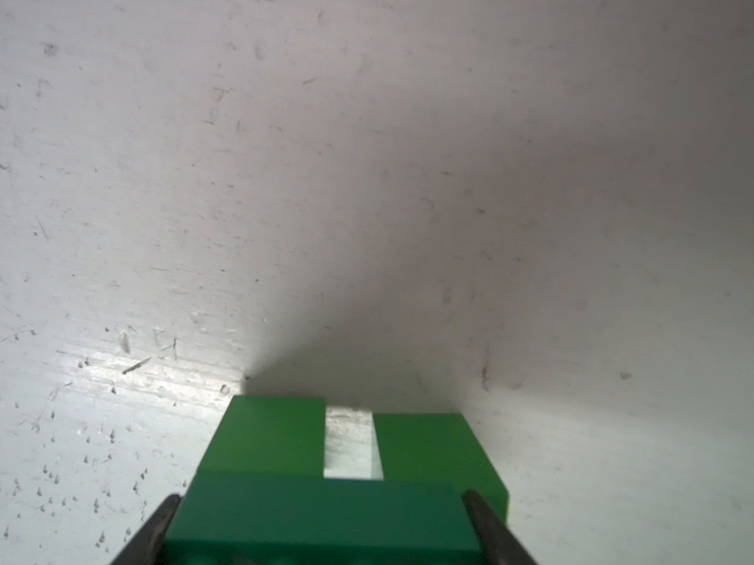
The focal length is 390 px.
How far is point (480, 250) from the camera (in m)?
0.12
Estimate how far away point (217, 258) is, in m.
0.13
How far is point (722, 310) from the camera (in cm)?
12.7
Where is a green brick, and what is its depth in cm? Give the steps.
Location: (431, 450)
Edges: (375, 431), (495, 471)
Apparent size = √((495 − 375)² + (471 − 431)²) = 126 px
True size ≈ 3.5 cm
Depth = focal length × true size / apparent size = 390 × 3.5 / 126 = 10.8 cm
